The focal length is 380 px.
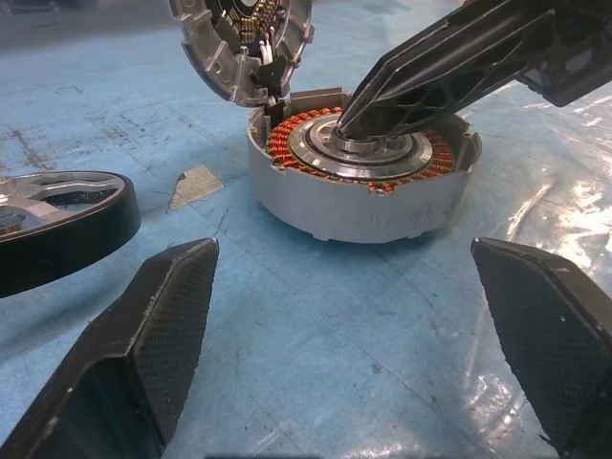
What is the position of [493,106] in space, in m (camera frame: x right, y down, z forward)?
(0.132, -0.087, 0.265)

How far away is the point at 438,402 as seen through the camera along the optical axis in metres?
0.103

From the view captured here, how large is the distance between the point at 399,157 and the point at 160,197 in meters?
0.104

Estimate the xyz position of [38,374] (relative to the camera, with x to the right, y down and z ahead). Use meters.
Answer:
(-0.073, 0.040, 0.102)

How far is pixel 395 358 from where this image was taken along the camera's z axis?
111 millimetres

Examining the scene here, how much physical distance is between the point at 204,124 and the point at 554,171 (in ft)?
0.648

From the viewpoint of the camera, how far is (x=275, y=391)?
10.1 cm

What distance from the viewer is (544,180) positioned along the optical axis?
193mm

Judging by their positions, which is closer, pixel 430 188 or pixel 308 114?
pixel 430 188

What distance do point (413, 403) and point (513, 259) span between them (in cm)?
4.7

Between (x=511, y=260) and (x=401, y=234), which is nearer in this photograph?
(x=511, y=260)

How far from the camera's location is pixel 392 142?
0.149m

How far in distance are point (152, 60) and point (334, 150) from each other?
0.248 m

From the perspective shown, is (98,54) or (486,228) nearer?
(486,228)

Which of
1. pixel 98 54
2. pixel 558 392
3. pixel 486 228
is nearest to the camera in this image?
pixel 558 392

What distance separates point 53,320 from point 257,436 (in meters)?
0.074

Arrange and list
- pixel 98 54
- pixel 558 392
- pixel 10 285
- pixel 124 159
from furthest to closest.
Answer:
pixel 98 54, pixel 124 159, pixel 10 285, pixel 558 392

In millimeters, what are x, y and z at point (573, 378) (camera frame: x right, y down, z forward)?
(46, 25, 64)

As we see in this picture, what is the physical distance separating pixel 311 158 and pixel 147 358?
9.9 cm

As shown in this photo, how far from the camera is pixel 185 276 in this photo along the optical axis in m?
0.081

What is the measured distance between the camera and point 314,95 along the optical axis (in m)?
0.182

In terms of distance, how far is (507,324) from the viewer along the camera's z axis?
0.280 ft

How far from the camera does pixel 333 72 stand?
1.030ft
